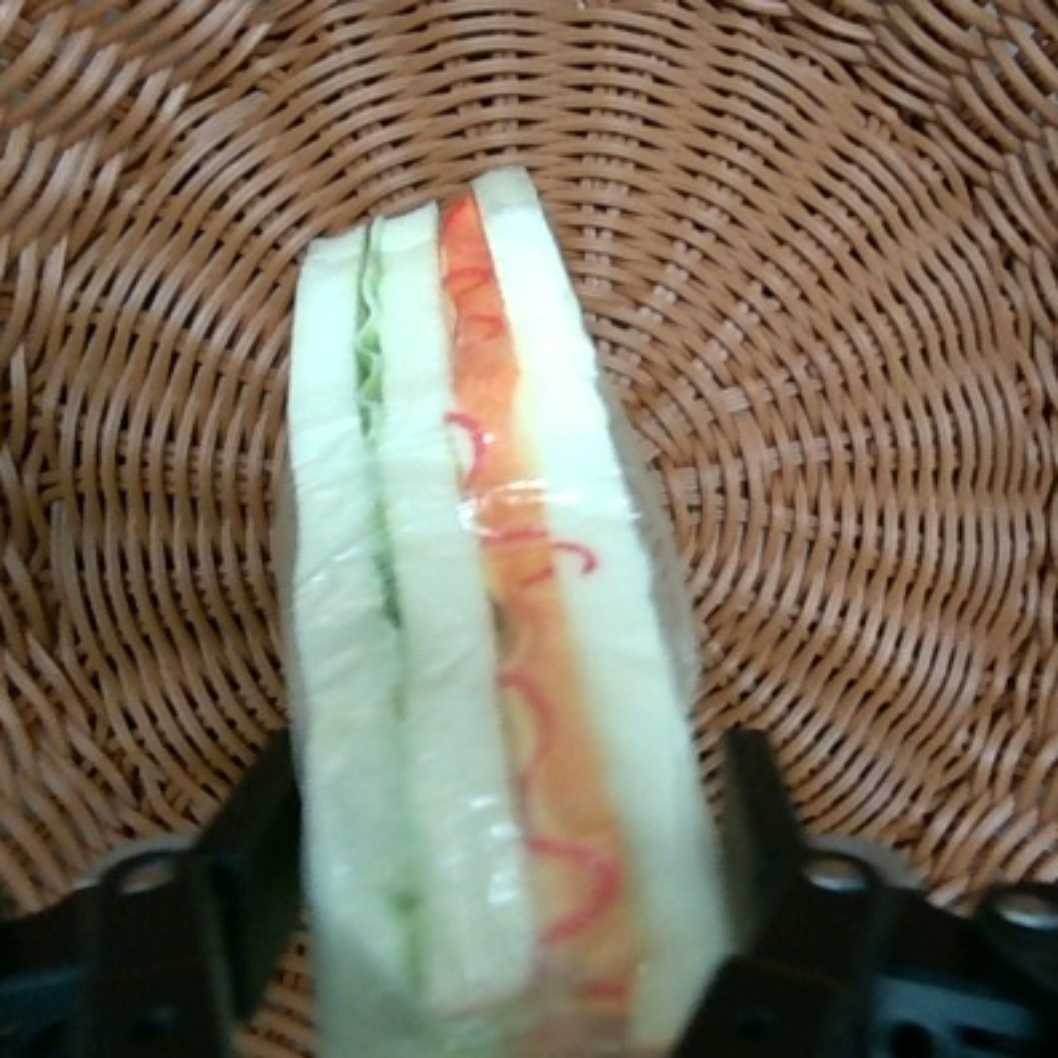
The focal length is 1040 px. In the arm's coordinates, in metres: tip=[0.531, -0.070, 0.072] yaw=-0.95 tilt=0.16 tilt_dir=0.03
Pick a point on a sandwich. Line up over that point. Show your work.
Sandwich: pixel (476, 645)
Where the gripper would land: (528, 775)
Gap right in the picture ≈ -0.007 m
Gap up in the picture ≈ 0.026 m
Picture right, in the arm's axes = (cos(yaw), sin(yaw)) = (cos(-0.95), sin(-0.95)) = (0.582, -0.813)
Picture up, in the arm's axes = (-sin(yaw), cos(yaw)) = (0.813, 0.582)
Move = gap right * picture right + gap up * picture up = -0.007 * (0.582, -0.813) + 0.026 * (0.813, 0.582) = (0.017, 0.021) m
Target = tip + move = (0.531, -0.070) + (0.017, 0.021) = (0.548, -0.049) m
Length of the move = sqrt(0.017^2 + 0.021^2) = 0.027 m
Lined up before moving (within 0.02 m)? 0.027 >= 0.02, so no
